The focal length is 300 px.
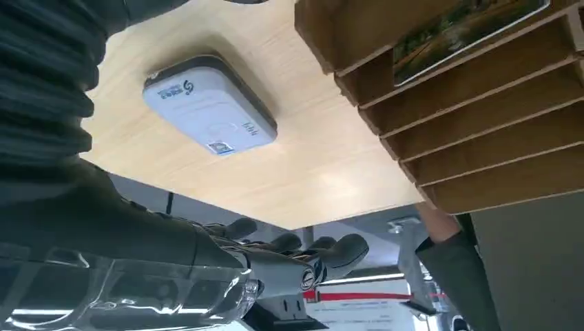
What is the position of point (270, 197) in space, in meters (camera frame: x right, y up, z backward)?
(-0.042, -0.056, -0.564)

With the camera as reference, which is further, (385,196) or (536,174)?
(385,196)

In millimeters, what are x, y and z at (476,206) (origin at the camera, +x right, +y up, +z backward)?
(124, -26, -199)

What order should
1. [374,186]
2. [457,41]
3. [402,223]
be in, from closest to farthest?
1. [457,41]
2. [374,186]
3. [402,223]

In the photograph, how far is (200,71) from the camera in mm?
238

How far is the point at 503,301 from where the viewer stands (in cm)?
28.7

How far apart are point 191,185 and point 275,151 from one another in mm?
178

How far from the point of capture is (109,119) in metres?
0.323

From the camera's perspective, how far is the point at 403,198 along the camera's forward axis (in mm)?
604

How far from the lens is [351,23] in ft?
0.549

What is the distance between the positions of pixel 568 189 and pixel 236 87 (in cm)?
24.0

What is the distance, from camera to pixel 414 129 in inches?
7.67

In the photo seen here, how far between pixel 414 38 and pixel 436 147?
0.238 feet

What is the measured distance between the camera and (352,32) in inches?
6.46

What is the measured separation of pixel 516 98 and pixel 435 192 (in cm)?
8.2

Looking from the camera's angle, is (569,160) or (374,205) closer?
(569,160)

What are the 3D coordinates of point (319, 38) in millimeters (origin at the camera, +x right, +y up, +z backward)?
(14, 69, -160)

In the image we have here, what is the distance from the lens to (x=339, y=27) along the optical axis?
173 millimetres

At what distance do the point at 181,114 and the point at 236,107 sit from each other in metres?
0.054

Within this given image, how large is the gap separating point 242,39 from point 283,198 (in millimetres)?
367

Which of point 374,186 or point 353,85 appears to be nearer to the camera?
point 353,85

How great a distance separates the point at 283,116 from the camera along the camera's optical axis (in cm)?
33.0

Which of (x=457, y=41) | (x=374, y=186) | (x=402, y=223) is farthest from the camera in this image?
(x=402, y=223)
